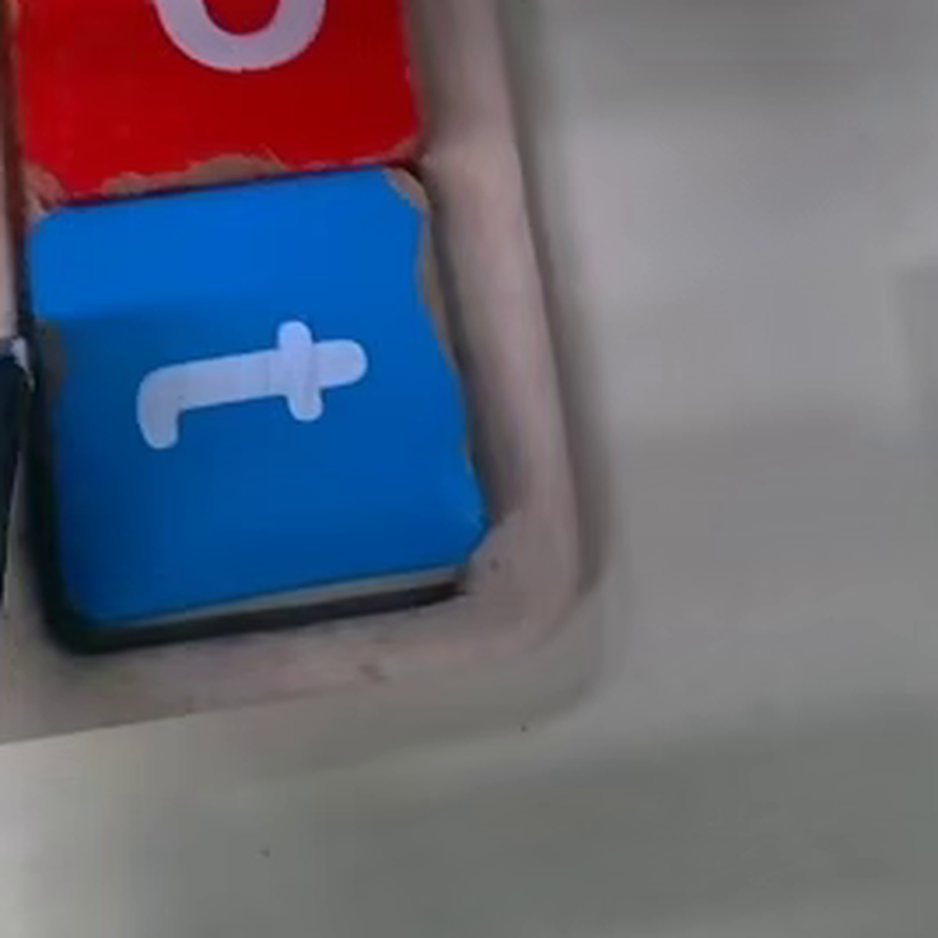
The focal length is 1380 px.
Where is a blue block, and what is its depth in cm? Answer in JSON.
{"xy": [250, 379], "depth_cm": 10.7}
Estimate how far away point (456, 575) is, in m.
0.119
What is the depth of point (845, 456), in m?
0.133
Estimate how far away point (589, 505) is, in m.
0.129
